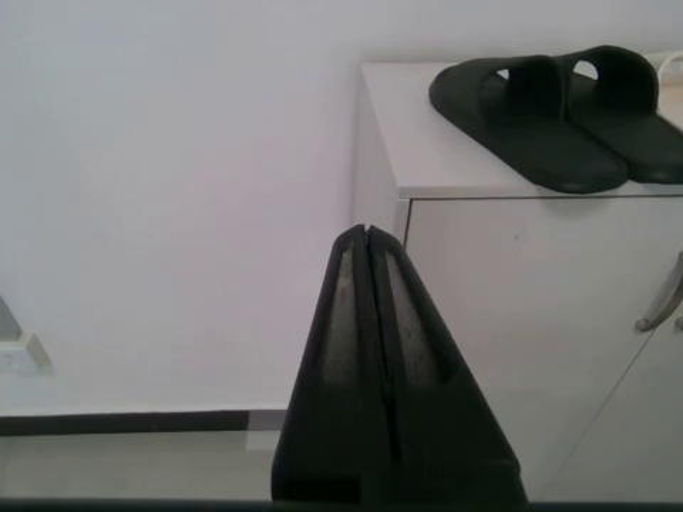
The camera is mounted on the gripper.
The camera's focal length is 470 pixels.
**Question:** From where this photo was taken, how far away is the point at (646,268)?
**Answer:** The camera is 33.3cm from the point at (646,268).

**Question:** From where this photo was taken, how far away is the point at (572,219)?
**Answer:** The camera is 29.7cm from the point at (572,219).

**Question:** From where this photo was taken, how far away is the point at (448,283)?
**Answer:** The camera is 32.0cm from the point at (448,283).

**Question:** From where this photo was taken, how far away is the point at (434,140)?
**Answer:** The camera is 32.0cm from the point at (434,140).

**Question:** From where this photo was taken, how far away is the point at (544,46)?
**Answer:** The camera is 48.0cm from the point at (544,46).

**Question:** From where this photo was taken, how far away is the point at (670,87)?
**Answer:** The camera is 38.6cm from the point at (670,87).

